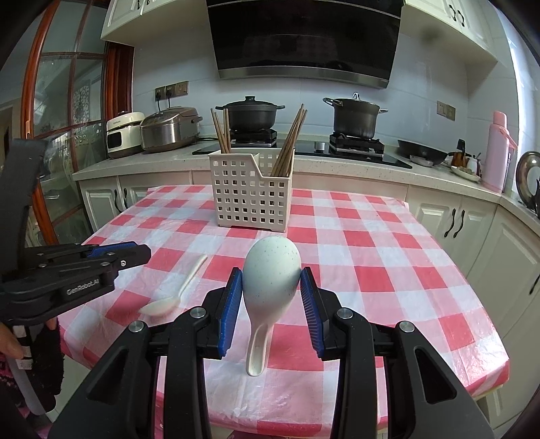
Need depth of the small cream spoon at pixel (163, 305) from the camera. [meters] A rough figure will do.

The small cream spoon at pixel (163, 305) sits about 0.23 meters away.

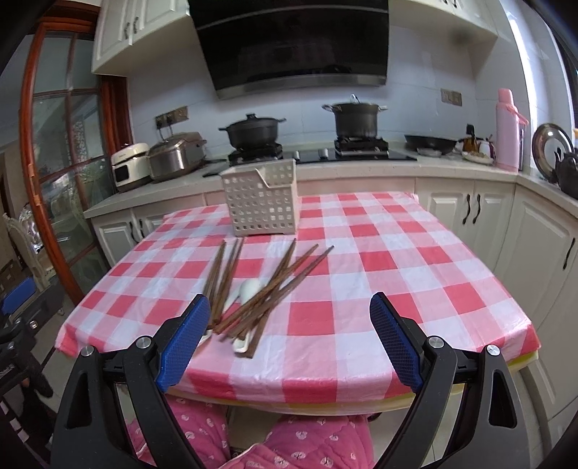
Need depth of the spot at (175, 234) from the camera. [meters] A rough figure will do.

The spot at (175, 234) sits about 0.57 meters away.

